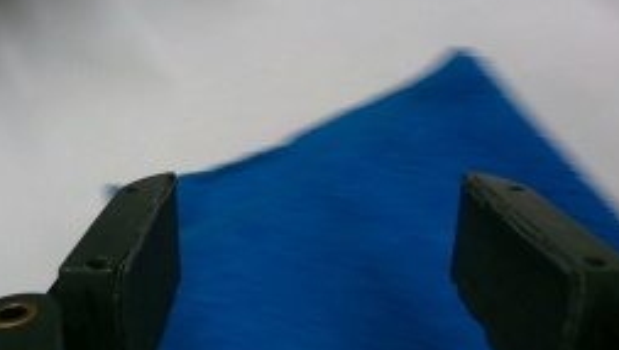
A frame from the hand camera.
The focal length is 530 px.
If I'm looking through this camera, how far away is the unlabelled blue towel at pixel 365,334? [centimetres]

It's 14.8 centimetres away.

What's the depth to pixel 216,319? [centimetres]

Around 15.3 centimetres.

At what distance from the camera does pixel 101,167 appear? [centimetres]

The camera is 20.0 centimetres from pixel 101,167.

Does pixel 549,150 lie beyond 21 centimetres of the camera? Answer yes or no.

No.

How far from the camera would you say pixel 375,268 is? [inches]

Its depth is about 6.2 inches.

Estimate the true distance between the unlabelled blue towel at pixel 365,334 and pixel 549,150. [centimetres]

Somewhere around 7.8 centimetres.

